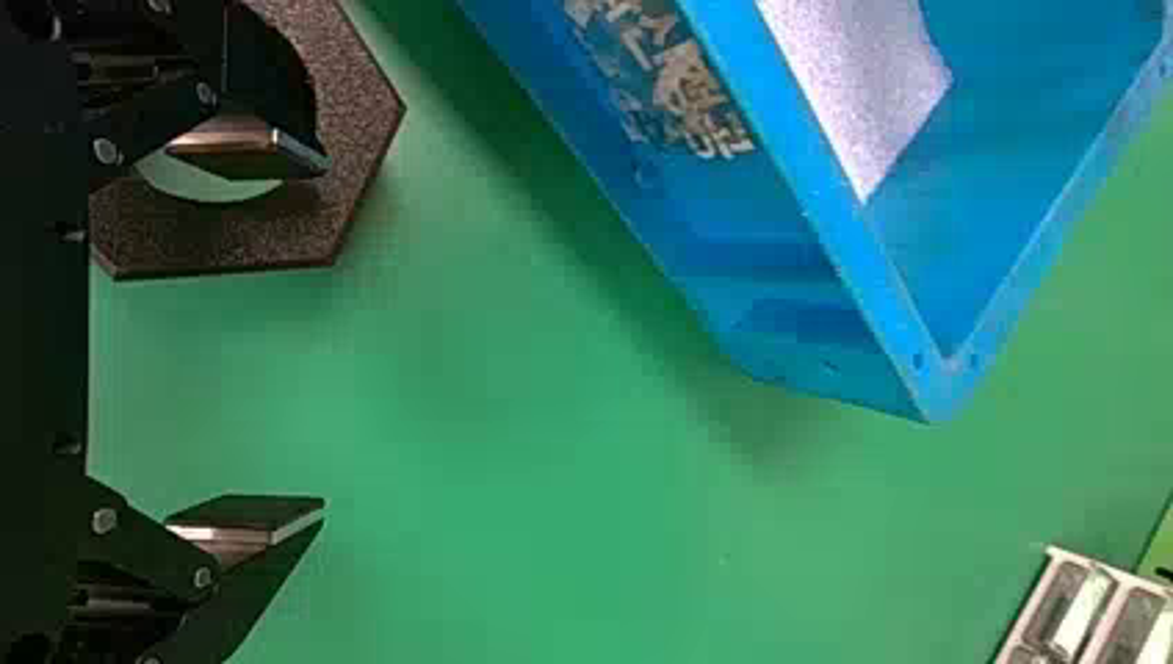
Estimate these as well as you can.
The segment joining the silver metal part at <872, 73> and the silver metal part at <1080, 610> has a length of 16.0 inches.
